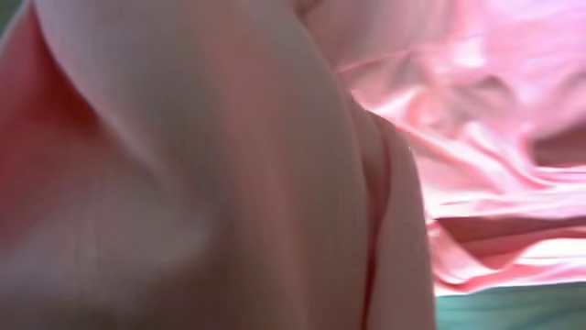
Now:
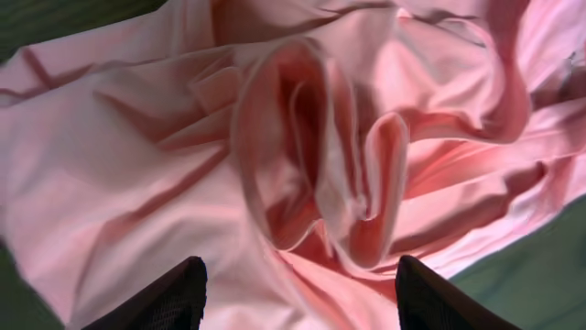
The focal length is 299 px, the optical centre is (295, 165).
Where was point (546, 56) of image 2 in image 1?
out of view
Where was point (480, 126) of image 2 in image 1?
out of view
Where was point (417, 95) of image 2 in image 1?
out of view
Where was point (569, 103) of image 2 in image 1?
out of view
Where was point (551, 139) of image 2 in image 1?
out of view
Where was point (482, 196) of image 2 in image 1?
out of view
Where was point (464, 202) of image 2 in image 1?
out of view
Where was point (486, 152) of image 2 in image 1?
out of view
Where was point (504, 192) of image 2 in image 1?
out of view
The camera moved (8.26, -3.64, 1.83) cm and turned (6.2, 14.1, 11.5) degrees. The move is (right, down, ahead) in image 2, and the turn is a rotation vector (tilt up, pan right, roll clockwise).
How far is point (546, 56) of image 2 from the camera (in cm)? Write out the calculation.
In image 1: out of view, so can't triangulate
Depth by eye ≈ 18.1 cm
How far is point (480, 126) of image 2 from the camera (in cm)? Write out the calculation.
In image 1: out of view, so can't triangulate
Depth by eye ≈ 18.1 cm
